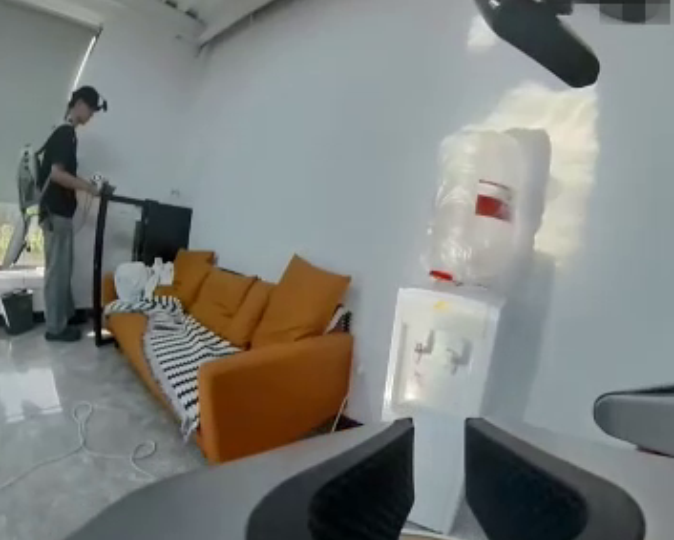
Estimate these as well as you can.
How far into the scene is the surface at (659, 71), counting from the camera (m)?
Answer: 0.499 m.
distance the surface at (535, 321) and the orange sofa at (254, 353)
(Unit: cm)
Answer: 97.9 cm.
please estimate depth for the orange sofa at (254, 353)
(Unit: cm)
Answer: 98.0 cm.
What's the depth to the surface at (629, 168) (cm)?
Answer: 61.6 cm.
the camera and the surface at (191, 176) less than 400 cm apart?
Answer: Yes.
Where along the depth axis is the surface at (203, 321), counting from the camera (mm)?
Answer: 1602 mm.
